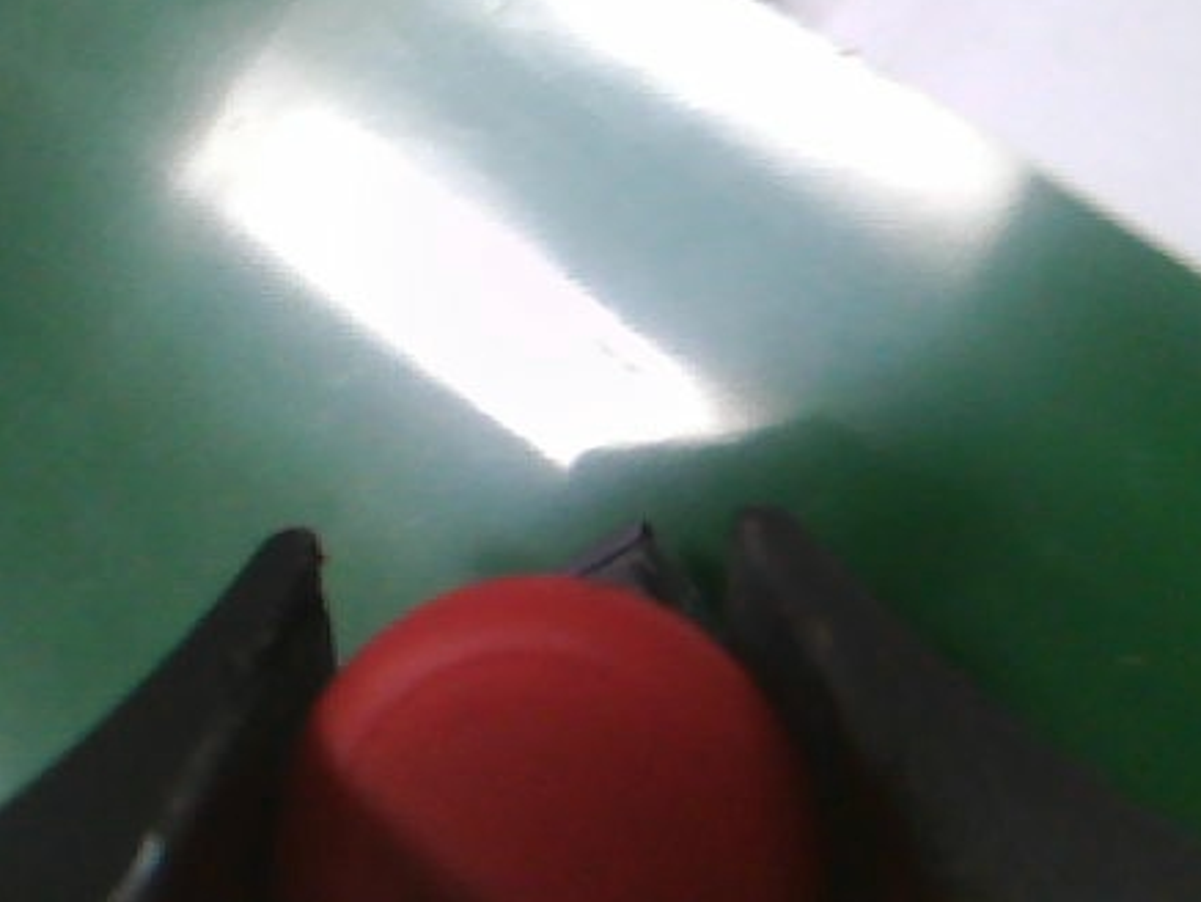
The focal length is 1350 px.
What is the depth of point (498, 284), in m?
0.189
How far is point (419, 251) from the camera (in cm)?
19.2
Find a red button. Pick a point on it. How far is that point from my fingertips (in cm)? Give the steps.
Where the fingertips would meet: at (551, 630), depth ~ 11.7 cm
Red button: at (540, 765), depth ~ 8.7 cm
Forward = object depth - fingertip depth = 8.7 - 11.7 = -3.0 cm
Right of the fingertips ~ -0.1 cm
Down from the fingertips ~ 0.1 cm
Straight-line distance = sqrt(forward**2 + right**2 + down**2) = sqrt((-3.0)**2 + (-0.1)**2 + 0.1**2) = 3.0 cm
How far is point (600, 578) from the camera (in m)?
0.171
